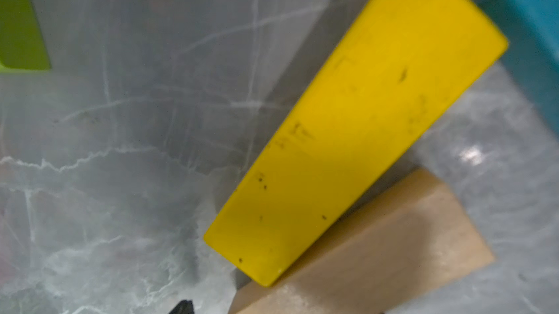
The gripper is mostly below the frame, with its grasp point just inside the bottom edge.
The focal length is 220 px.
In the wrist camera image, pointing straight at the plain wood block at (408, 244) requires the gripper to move up.
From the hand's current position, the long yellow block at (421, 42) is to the right.
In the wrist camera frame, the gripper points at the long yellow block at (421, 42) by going up.
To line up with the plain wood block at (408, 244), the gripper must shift right.
